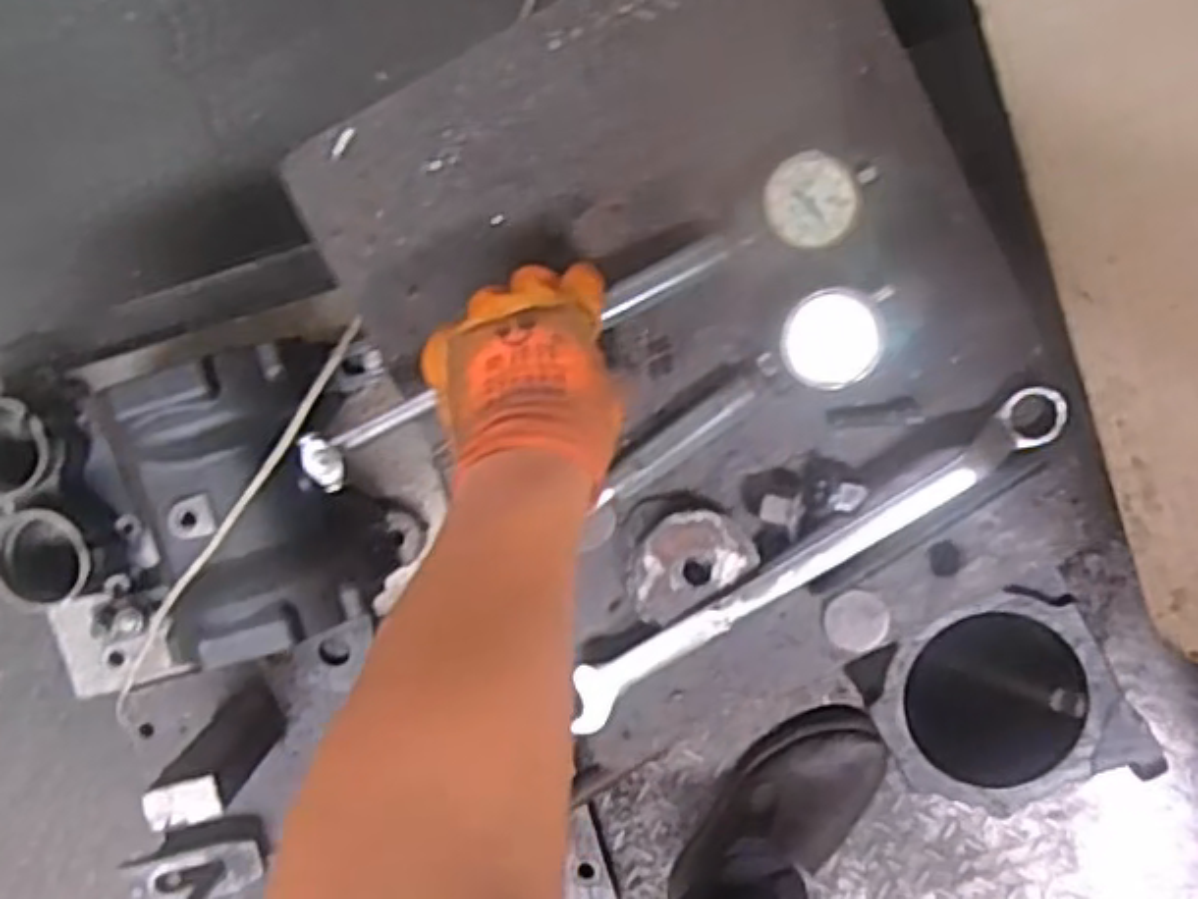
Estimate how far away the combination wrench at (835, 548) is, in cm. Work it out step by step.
Edges: (579, 705), (1063, 394)
True span parallel to the image plane ≈ 33.4 cm
Span in the image = √((1063 - 579)² + (705 - 394)²) = 575 px
Focal length ≈ 1140 px
Depth = focal length × true span / span in the image = 1140 × 33.4 / 575 = 66.2 cm
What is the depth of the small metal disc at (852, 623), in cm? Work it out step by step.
Edges: (821, 623), (891, 623)
True span parallel to the image plane ≈ 4.1 cm
Span in the image = 891 - 821 = 70 px
Depth = focal length × true span / span in the image = 1140 × 4.1 / 70 = 66.8 cm
